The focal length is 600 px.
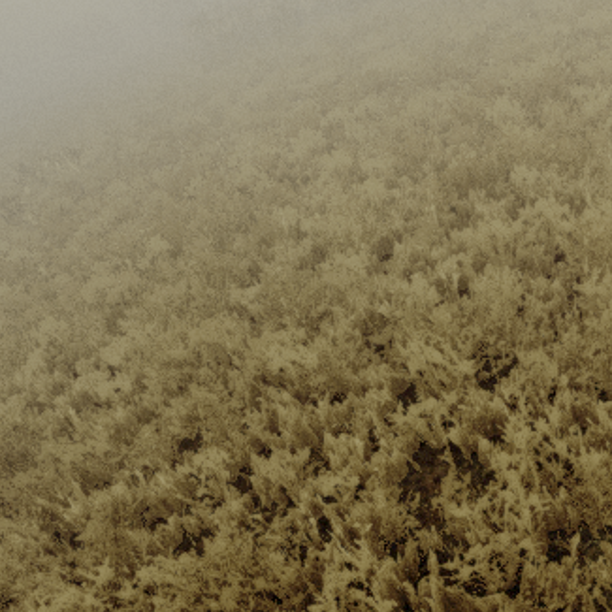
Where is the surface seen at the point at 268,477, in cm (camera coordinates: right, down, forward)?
(-27, 130, 446)

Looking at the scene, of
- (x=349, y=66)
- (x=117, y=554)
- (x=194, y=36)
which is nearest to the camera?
(x=117, y=554)

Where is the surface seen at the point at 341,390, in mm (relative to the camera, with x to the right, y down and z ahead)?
(333, 770, 5289)

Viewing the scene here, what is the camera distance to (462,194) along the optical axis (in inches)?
285

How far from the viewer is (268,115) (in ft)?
43.5

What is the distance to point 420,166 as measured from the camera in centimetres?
856

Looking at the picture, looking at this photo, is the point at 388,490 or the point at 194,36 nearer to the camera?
the point at 388,490

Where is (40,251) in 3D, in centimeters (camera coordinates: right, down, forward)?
(-478, -91, 1176)

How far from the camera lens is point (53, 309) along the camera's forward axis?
8.60 m

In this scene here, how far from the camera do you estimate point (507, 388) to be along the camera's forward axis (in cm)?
405

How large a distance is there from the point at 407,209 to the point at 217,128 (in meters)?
8.54

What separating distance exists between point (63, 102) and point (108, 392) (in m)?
32.6

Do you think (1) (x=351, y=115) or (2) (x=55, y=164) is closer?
(1) (x=351, y=115)

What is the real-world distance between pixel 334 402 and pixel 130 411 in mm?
2298

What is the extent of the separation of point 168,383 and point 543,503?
12.6 ft

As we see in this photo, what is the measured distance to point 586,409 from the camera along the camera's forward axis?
3.81 meters

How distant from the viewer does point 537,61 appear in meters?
9.30

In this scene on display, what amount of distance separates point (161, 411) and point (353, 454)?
2136 millimetres

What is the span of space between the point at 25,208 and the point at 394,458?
1308 centimetres

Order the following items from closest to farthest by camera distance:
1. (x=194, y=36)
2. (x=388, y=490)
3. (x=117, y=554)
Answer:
(x=388, y=490), (x=117, y=554), (x=194, y=36)

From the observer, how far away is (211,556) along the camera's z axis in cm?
336

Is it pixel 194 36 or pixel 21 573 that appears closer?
pixel 21 573

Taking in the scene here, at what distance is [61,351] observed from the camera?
7.69m
